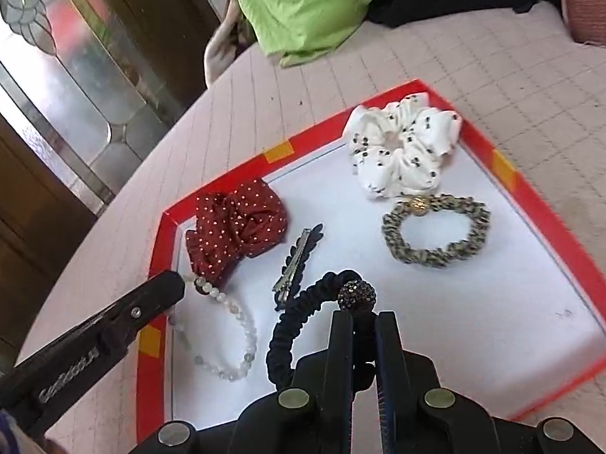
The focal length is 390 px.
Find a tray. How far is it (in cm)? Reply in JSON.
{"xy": [519, 322], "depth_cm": 17.6}
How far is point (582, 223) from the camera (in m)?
0.207
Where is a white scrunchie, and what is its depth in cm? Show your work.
Location: (400, 144)
Edge pixels: (352, 158), (458, 134)
Size in the image = sqrt((458 - 352)^2 + (158 - 134)^2) = 109 px
Physical size ≈ 7.5 cm
Distance = focal length * physical size / size in the image = 390 * 7.5 / 109 = 26.8 cm
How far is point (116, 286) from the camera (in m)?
0.338
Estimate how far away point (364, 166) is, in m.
0.260
